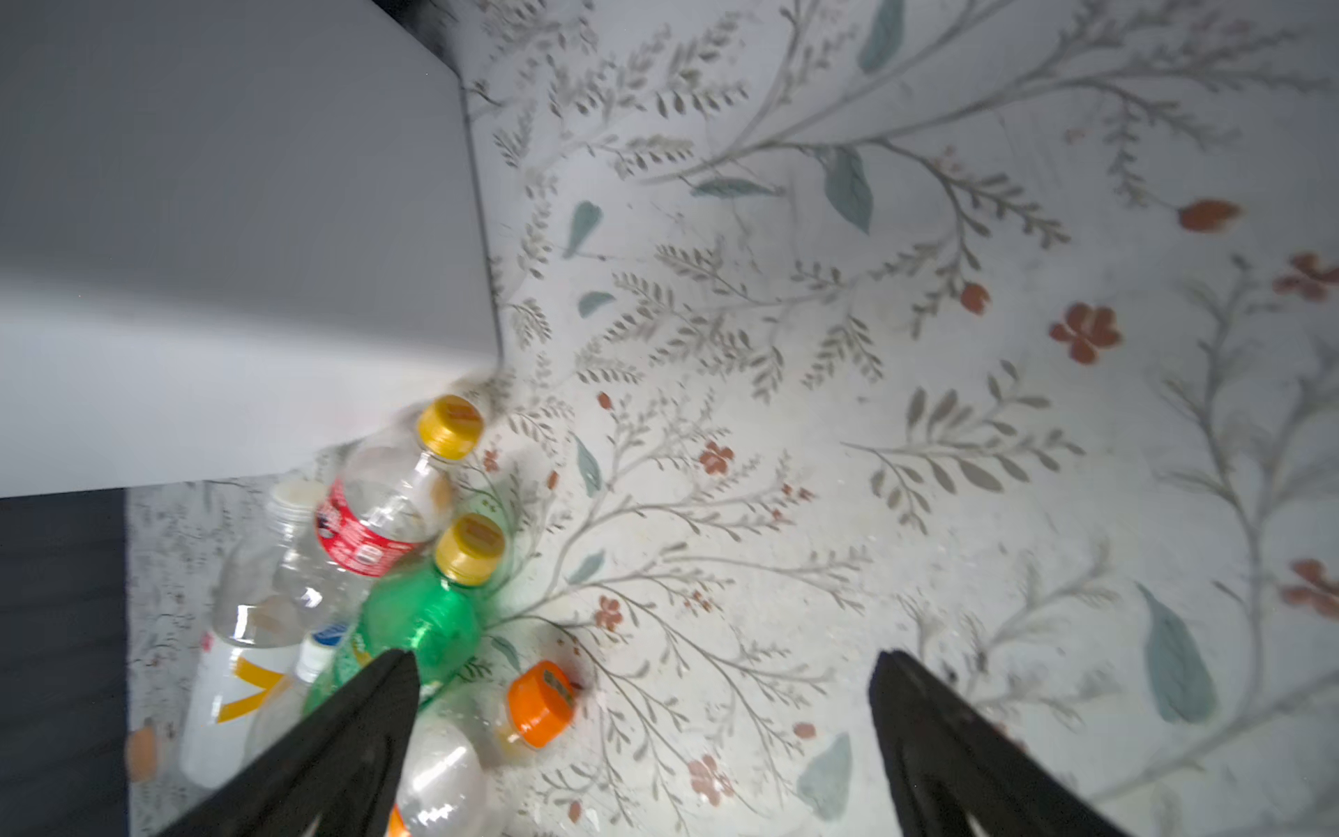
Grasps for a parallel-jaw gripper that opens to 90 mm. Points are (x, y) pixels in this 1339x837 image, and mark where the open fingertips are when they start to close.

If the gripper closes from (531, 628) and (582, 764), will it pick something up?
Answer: Yes

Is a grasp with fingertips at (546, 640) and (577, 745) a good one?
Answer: Yes

